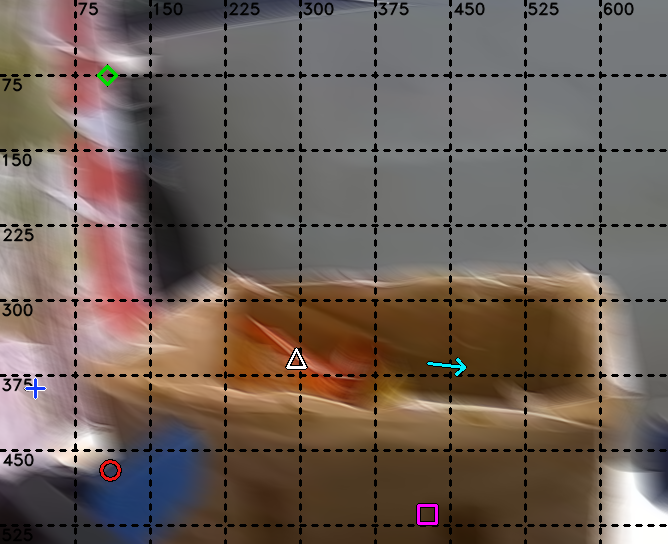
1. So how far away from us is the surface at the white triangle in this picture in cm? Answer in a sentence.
In this image, the depth of the surface at the white triangle is roughly 46.9 cm.
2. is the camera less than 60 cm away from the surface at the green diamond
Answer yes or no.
No.
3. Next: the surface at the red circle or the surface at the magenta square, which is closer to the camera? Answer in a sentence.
In this photo, of the surface at the red circle and the surface at the magenta square, the one closer to the camera is the surface at the red circle.
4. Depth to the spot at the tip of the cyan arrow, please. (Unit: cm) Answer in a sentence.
The distance from the camera to the spot at the tip of the cyan arrow is 51.9 cm.
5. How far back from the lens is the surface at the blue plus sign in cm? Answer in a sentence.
The camera sees the surface at the blue plus sign at a depth of 81.0 cm.
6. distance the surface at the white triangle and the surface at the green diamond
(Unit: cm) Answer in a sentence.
The straight-line distance between the surface at the white triangle and the surface at the green diamond is 64.7 cm.
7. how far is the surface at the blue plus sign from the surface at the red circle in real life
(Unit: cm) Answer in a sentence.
The distance from the surface at the red circle to the surface at the blue plus sign is 79.2 cm.
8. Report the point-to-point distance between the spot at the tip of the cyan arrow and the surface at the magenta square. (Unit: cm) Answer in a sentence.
The distance from the spot at the tip of the cyan arrow to the surface at the magenta square is 18.9 cm.
